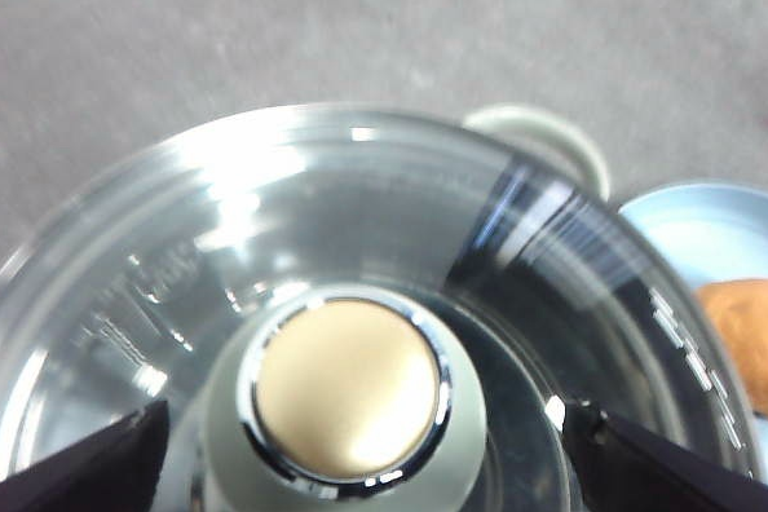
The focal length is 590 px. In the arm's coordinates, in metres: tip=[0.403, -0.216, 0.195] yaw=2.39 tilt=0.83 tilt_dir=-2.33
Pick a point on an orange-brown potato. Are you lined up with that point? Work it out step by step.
Orange-brown potato: pixel (737, 304)
Spot straight below the gripper: (368, 416)
Gap right in the image ≈ 0.184 m
Gap up in the image ≈ 0.094 m
Image right, in the arm's axes = (cos(yaw), sin(yaw)) = (cos(2.39), sin(2.39)) = (-0.731, 0.683)
Image up, in the arm's axes = (-sin(yaw), cos(yaw)) = (-0.683, -0.731)
Move = gap right * image right + gap up * image up = 0.184 * (-0.731, 0.683) + 0.094 * (-0.683, -0.731) = (-0.199, 0.057) m
New position = tip + move = (0.403, -0.216) + (-0.199, 0.057) = (0.204, -0.159) m
Distance to move = sqrt((-0.199)^2 + 0.057^2) = 0.207 m
Lined up (within 0.02 m)? 0.207 >= 0.02, so no
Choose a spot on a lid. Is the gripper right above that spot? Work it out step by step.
Lid: pixel (192, 283)
Spot straight below the gripper: (368, 416)
Gap right in the image ≈ -0.068 m
Gap up in the image ≈ 0.073 m
Image right, in the arm's axes = (cos(yaw), sin(yaw)) = (cos(2.39), sin(2.39)) = (-0.731, 0.683)
Image up, in the arm's axes = (-sin(yaw), cos(yaw)) = (-0.683, -0.731)
Move = gap right * image right + gap up * image up = -0.068 * (-0.731, 0.683) + 0.073 * (-0.683, -0.731) = (0.000, -0.100) m
New position = tip + move = (0.403, -0.216) + (0.000, -0.100) = (0.403, -0.316) m
Distance to move = sqrt(0.000^2 + (-0.100)^2) = 0.100 m
Lined up (within 0.02 m)? 0.100 >= 0.02, so no
